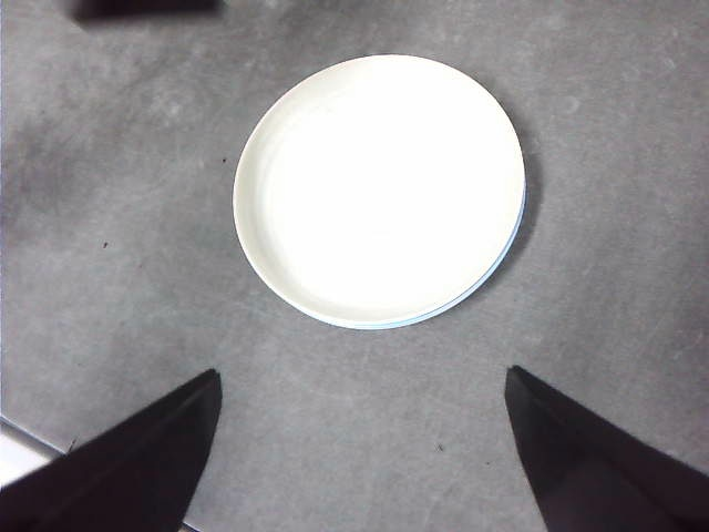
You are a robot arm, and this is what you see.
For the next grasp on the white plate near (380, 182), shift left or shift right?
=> right
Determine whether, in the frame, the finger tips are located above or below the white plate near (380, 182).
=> The finger tips appear below the white plate near (380, 182) in the frame.
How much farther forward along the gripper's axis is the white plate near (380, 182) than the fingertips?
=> 26.9 cm ahead.
